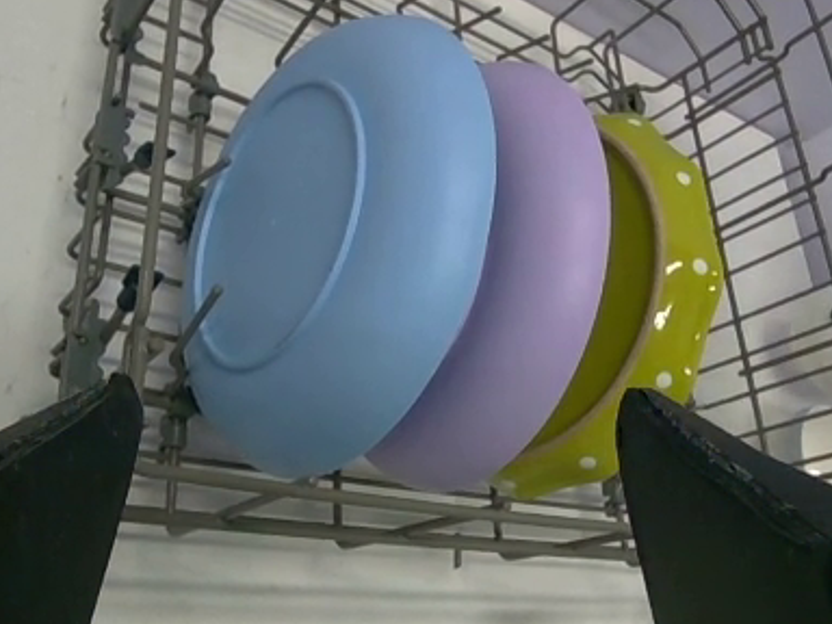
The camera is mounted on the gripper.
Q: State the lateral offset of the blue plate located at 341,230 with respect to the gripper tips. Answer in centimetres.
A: 2cm to the left
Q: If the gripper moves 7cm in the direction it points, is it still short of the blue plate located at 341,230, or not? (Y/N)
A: Y
